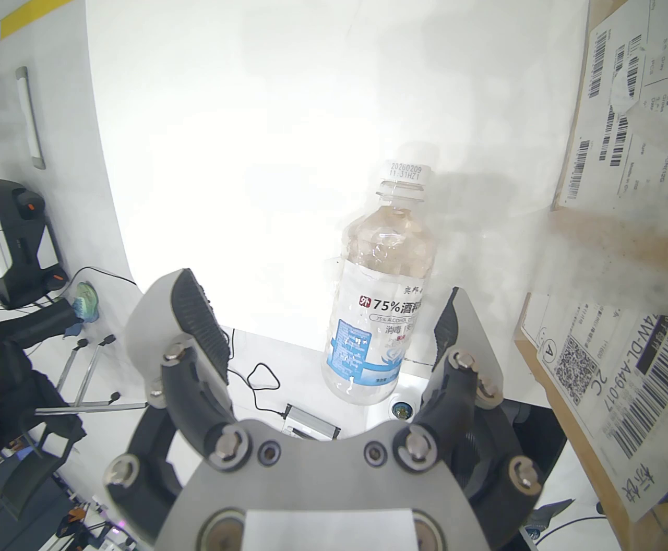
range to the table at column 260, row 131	8.0 inches
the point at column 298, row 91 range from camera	7.2 inches
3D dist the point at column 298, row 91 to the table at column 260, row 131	1.7 inches
